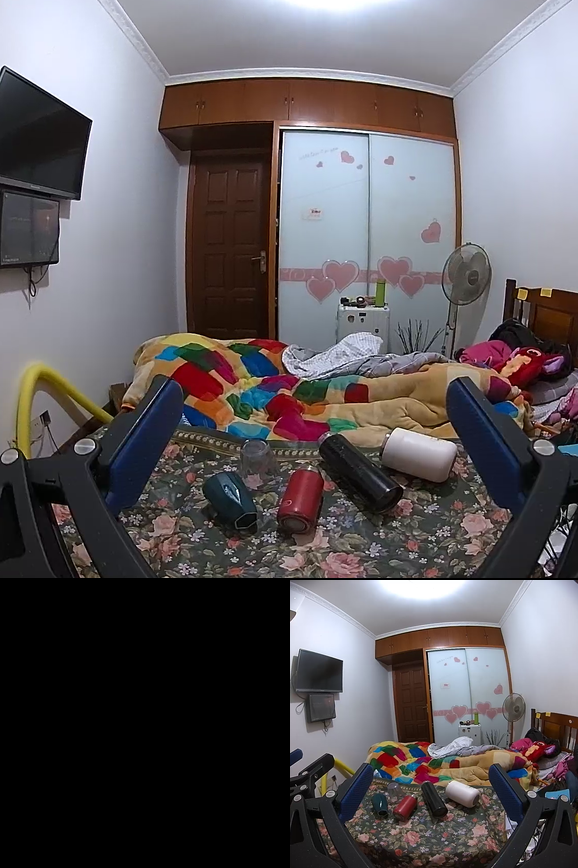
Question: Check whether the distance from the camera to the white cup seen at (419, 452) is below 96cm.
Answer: Yes.

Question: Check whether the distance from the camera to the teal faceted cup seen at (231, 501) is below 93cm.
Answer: Yes.

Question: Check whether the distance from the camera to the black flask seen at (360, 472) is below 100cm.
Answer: Yes.

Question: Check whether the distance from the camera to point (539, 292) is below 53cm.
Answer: No.

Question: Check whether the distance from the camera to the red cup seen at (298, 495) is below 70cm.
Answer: Yes.

